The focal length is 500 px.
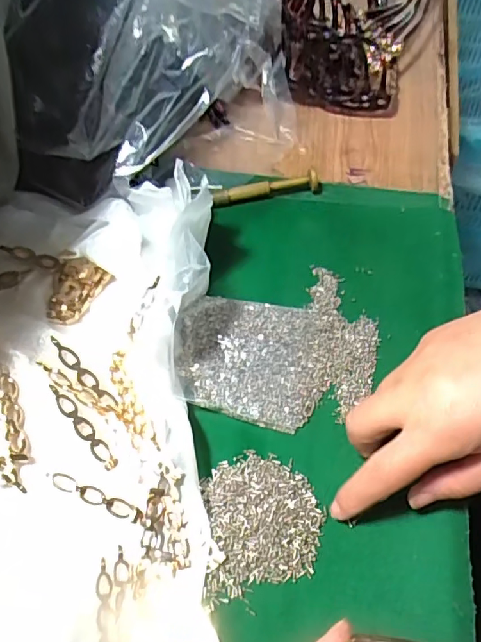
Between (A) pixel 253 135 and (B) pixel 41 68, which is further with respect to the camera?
(A) pixel 253 135

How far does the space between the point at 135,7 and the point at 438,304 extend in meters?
0.240

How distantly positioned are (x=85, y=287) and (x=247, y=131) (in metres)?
0.198

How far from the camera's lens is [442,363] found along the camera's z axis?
22.3 centimetres

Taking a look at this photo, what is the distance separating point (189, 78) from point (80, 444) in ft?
0.651

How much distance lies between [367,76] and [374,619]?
1.298ft

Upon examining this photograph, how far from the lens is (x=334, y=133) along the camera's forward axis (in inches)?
17.65

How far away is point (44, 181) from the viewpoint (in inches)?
13.90

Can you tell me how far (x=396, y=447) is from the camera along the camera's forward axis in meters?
0.221

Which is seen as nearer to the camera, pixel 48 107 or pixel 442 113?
pixel 48 107

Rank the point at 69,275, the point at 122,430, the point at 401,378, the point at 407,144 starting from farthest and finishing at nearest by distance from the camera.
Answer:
the point at 407,144 > the point at 69,275 > the point at 122,430 > the point at 401,378

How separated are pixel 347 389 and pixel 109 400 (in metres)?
0.140

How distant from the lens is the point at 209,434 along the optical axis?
0.293m

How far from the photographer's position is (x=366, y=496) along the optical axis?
22.5 centimetres

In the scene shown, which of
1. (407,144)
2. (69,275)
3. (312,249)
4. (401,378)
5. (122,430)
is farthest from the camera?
(407,144)

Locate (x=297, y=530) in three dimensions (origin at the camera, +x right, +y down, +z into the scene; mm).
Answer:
(31, 112, 247)

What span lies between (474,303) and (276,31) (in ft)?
2.549

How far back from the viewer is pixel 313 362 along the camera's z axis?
313mm

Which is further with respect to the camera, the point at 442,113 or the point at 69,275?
the point at 442,113

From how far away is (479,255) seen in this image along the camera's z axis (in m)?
0.926

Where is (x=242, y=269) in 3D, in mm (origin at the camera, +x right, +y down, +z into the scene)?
(3, -27, 363)

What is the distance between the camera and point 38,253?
1.077ft

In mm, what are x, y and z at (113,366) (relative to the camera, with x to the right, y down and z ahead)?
(-72, 31, 298)
